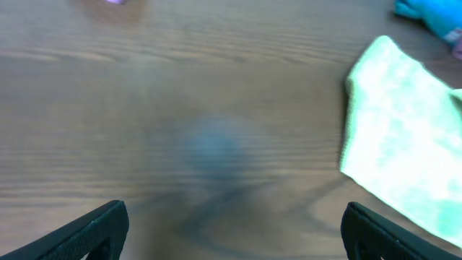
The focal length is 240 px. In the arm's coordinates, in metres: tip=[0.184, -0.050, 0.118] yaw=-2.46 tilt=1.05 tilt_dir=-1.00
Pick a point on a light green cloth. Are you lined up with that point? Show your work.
Light green cloth: at (401, 155)
Going straight down, the gripper lands at: (200, 250)
Gap right in the picture ≈ 0.247 m
Gap up in the picture ≈ 0.116 m
Picture right, in the arm's axes = (cos(yaw), sin(yaw)) = (cos(-2.46), sin(-2.46)) = (-0.777, -0.630)
Picture up, in the arm's axes = (-sin(yaw), cos(yaw)) = (0.630, -0.777)
Move = gap right × picture right + gap up × picture up = 0.247 × (-0.777, -0.630) + 0.116 × (0.630, -0.777) = (-0.119, -0.246) m
Goal = tip + move = (0.184, -0.050) + (-0.119, -0.246) = (0.065, -0.296) m
Length of the move = √((-0.119)² + (-0.246)²) = 0.273 m
Lined up (within 0.02 m)? 0.273 ≥ 0.02, so no
